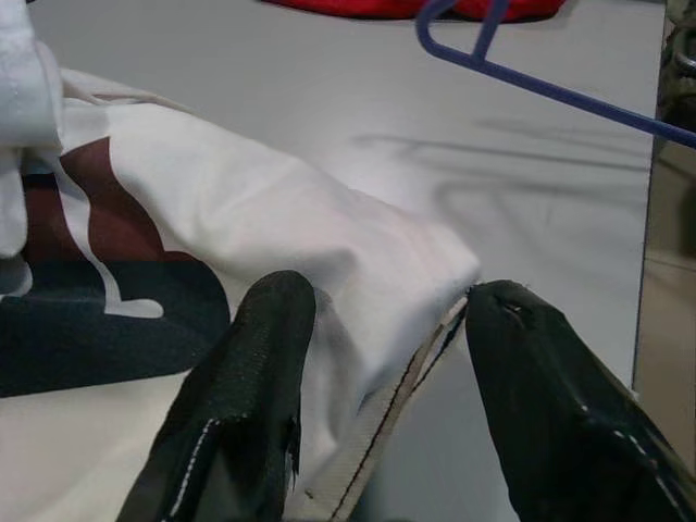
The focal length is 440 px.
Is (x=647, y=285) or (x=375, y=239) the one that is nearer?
(x=375, y=239)

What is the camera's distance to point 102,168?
137 mm

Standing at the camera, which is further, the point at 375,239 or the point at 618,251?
the point at 618,251

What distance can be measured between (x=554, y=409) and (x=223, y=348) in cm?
5.1

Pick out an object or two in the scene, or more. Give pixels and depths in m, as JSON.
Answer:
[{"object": "white garment", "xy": [272, 249], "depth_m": 0.113}]

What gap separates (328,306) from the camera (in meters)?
0.103

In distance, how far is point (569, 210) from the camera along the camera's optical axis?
0.645 feet

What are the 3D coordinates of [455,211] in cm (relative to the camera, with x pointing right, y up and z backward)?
(4.7, 2.3, -20.1)

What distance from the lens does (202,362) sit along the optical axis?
0.070 metres

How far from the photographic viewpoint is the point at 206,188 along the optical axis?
12.8 centimetres

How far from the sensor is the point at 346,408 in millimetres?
99

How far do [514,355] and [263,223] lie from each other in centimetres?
7.2

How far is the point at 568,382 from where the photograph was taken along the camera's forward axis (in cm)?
6.3

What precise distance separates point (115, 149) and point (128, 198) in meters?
0.016

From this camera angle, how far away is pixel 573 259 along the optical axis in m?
0.178

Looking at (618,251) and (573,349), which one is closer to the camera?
(573,349)

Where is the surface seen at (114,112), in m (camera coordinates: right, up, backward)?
(-0.078, 0.049, -0.145)

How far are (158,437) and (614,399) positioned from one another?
6.4cm
